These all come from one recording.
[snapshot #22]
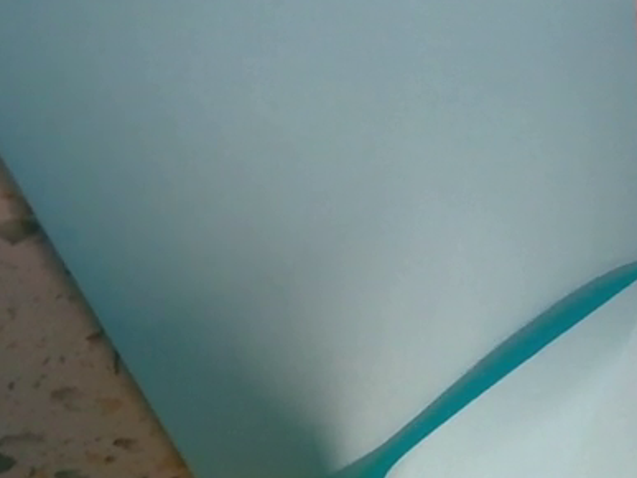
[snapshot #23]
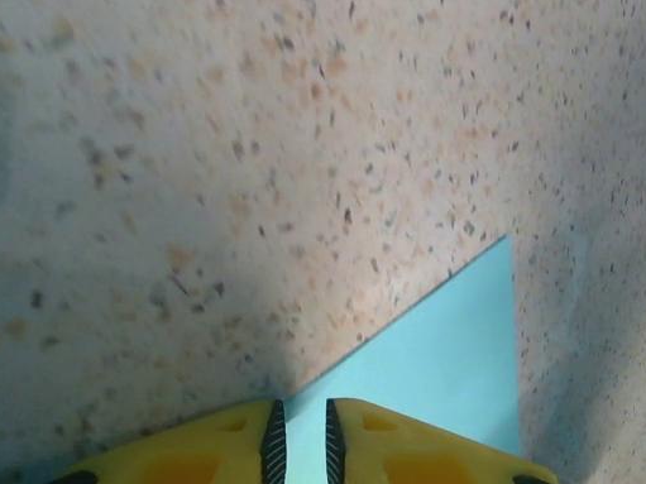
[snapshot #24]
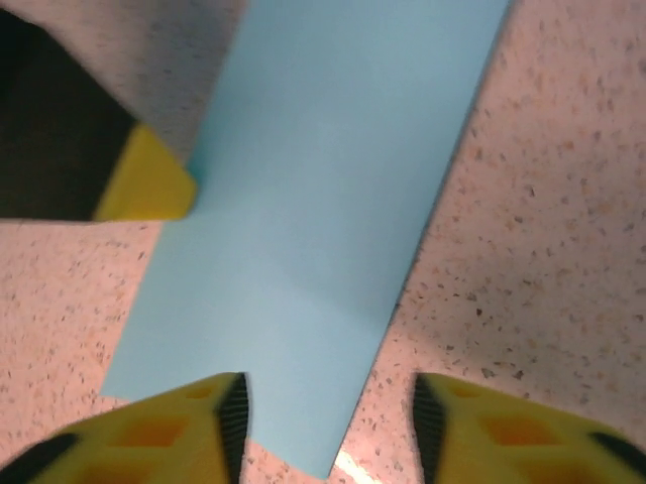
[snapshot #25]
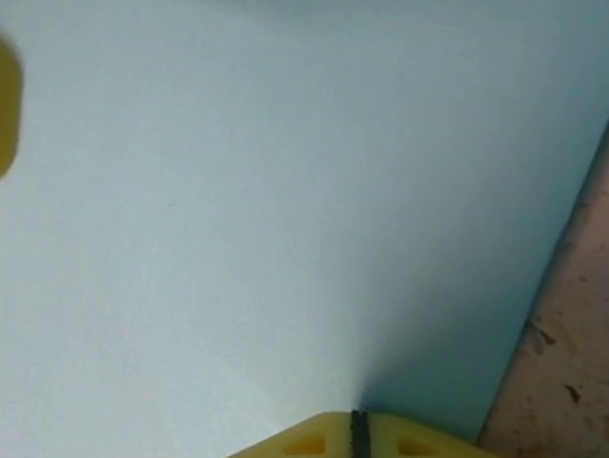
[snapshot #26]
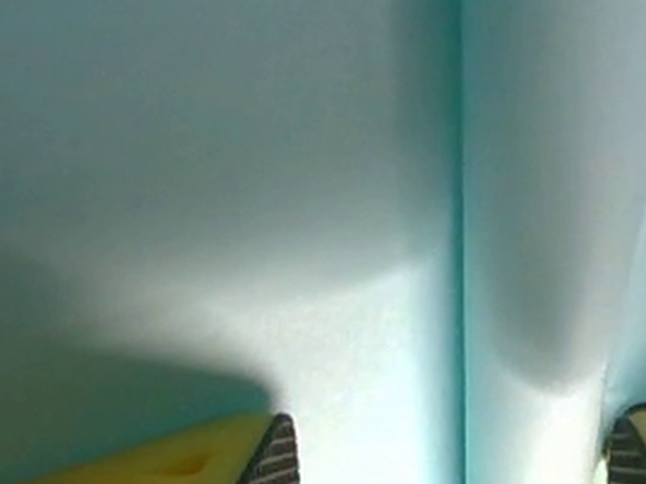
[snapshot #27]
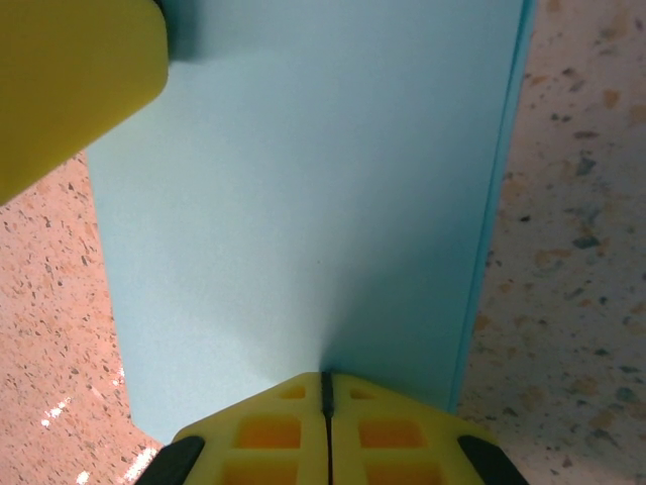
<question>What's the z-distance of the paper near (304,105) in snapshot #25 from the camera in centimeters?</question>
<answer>8.9cm.</answer>
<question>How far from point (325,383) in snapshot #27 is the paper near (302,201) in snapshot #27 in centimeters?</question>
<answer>3.8cm.</answer>
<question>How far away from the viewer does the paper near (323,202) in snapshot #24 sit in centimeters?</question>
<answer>16.6cm.</answer>
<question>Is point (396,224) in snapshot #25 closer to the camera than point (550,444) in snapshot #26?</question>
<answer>Yes.</answer>
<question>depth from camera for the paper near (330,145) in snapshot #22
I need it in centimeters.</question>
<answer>8.5cm.</answer>
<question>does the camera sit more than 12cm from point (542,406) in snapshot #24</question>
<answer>No.</answer>
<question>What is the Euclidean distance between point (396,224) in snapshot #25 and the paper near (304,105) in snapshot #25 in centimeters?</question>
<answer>2.1cm.</answer>
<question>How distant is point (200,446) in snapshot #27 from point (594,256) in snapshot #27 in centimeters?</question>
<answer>6.8cm.</answer>
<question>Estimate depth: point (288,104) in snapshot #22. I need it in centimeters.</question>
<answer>8.1cm.</answer>
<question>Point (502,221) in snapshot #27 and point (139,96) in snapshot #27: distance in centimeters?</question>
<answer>6.5cm.</answer>
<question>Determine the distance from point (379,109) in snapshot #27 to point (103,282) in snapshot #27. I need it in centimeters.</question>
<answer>9.8cm.</answer>
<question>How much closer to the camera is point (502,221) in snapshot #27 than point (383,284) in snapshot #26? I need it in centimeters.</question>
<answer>2.8cm.</answer>
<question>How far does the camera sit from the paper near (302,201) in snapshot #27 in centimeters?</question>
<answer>7.9cm.</answer>
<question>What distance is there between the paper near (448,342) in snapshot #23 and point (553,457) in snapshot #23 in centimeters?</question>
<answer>10.8cm.</answer>
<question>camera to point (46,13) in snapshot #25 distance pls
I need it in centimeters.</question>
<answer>11.5cm.</answer>
